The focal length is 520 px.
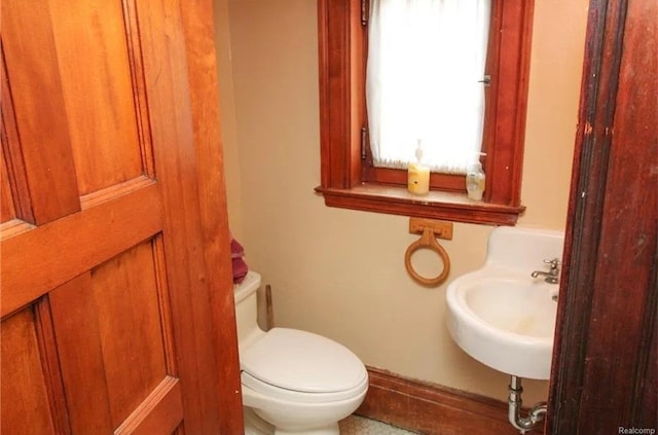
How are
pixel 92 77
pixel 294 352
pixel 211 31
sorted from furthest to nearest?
1. pixel 294 352
2. pixel 211 31
3. pixel 92 77

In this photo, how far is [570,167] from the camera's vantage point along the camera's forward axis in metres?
1.66

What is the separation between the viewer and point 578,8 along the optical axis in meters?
1.54

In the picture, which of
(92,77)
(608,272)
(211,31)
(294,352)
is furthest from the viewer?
(294,352)

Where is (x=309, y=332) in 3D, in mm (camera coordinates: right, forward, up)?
(-81, 2238, -492)

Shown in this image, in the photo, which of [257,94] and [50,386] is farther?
[257,94]

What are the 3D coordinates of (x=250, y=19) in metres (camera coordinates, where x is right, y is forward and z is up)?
(-0.31, 2.05, 0.78)

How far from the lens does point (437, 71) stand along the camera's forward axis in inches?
73.1

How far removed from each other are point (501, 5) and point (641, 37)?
1.29 metres

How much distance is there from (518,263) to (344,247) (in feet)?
2.22

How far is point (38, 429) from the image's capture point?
620mm

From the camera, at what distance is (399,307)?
82.4 inches

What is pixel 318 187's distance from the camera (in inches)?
82.6

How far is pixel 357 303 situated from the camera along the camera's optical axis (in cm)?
218

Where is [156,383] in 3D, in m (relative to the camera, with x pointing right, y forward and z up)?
(-0.28, 0.85, -0.27)

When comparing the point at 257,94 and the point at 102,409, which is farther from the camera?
the point at 257,94

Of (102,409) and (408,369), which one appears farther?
(408,369)

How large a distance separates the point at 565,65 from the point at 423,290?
929 millimetres

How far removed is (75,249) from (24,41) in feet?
0.79

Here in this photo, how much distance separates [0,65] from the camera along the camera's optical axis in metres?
0.52

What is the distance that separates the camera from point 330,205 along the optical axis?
2.11m

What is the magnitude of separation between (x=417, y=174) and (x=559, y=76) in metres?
0.57

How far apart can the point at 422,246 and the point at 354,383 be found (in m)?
0.55
